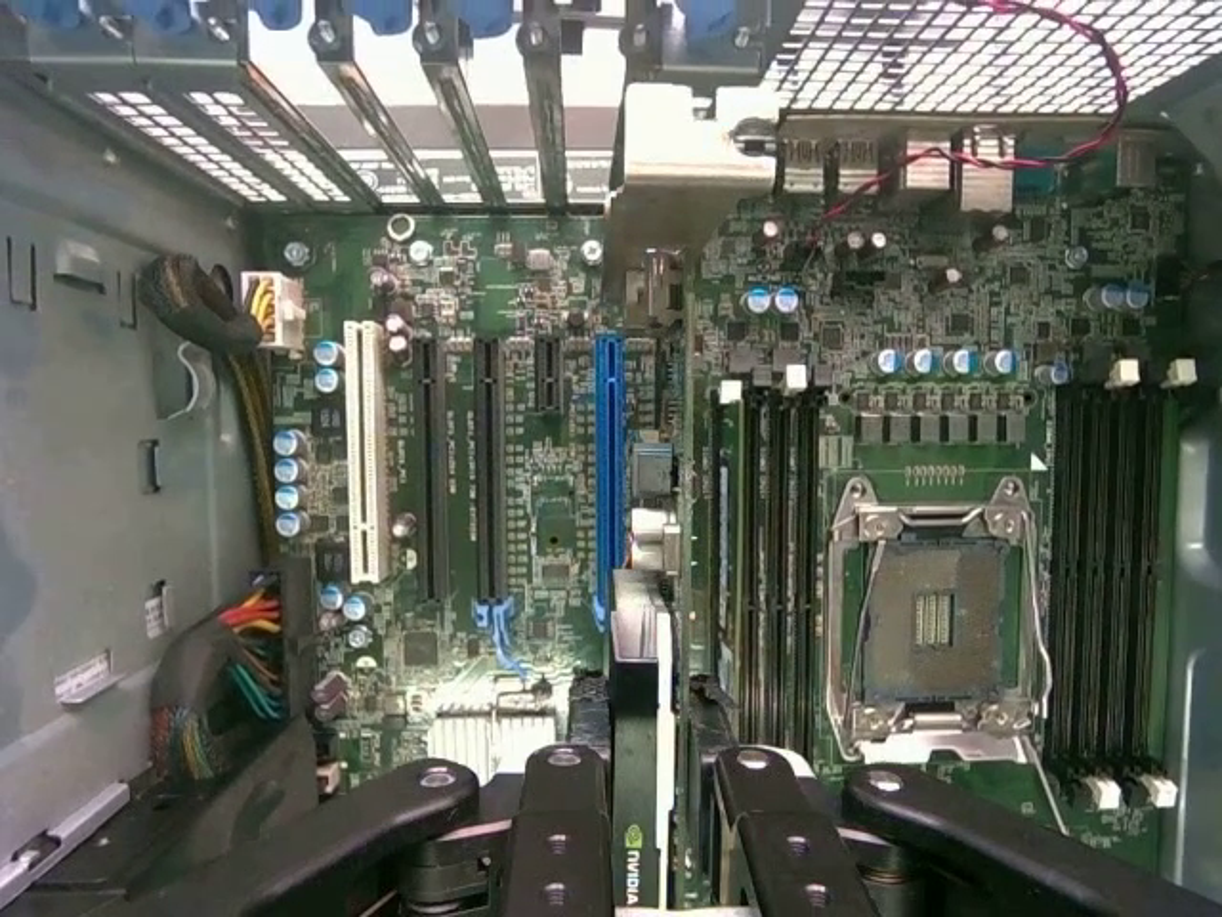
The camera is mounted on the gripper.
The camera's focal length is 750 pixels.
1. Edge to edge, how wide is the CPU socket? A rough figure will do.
0.08 m.
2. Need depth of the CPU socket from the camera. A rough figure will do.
0.27 m.
